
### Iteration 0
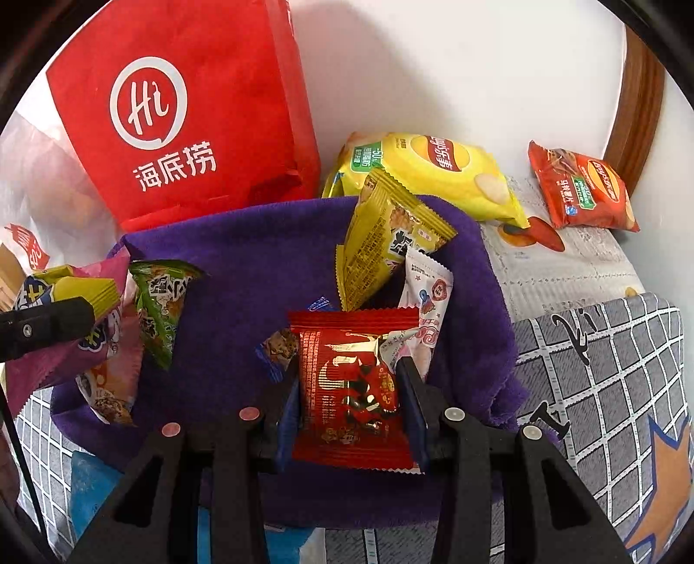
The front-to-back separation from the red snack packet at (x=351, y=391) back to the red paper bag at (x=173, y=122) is 43 mm.
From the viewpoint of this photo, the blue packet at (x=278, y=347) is 151 mm away.
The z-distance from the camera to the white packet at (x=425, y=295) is 146 mm.
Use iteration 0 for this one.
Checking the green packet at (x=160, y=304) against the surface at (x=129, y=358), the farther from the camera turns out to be the green packet at (x=160, y=304).

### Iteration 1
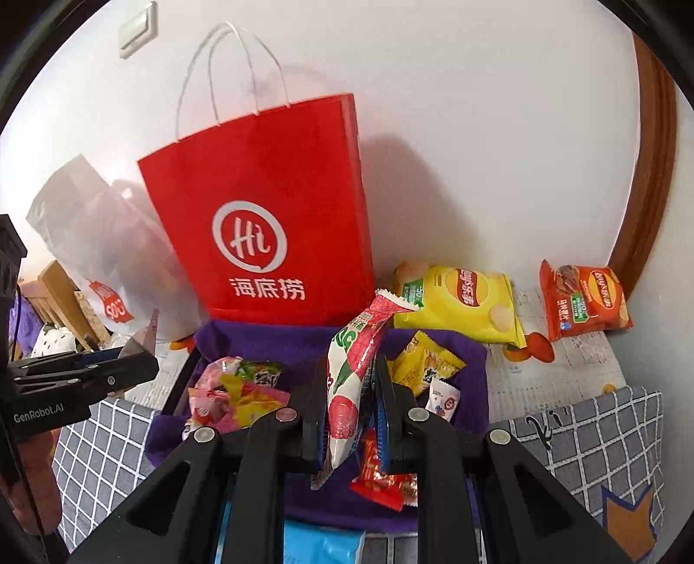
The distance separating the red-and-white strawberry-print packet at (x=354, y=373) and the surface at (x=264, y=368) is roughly 200 mm.
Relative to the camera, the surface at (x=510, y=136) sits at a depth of 251 mm.
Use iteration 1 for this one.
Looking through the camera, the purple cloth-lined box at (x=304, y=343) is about 318 mm away.
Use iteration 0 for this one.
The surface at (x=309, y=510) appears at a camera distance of 100 mm.
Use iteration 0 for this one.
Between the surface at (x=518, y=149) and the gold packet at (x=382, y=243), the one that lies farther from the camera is the surface at (x=518, y=149).
